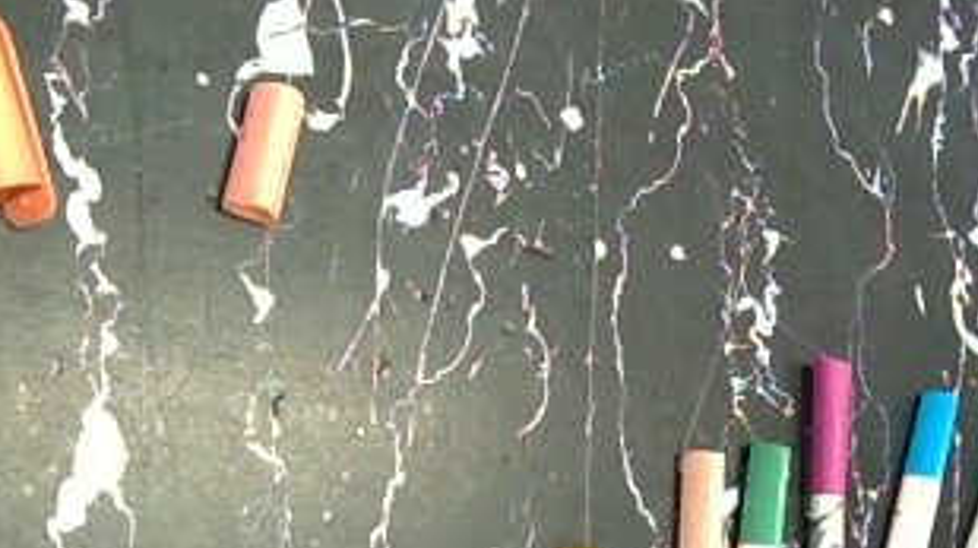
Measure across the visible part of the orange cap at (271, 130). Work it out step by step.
Real size ≈ 3.2 cm
Opposite edges: (249, 218), (283, 83)
Size in the image = √((283 − 249)² + (218 − 83)²) = 139 px
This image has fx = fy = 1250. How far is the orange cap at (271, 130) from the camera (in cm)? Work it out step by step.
Distance from the camera = focal length × real size / size in the image = 1250 × 3.2 / 139 = 28.8 cm
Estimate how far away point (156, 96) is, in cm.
27.4
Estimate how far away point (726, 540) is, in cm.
36.7
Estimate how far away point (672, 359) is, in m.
0.36
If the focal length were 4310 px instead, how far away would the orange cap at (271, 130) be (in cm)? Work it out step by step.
Distance from the camera = focal length × real size / size in the image = 4310 × 3.2 / 139 = 99.2 cm
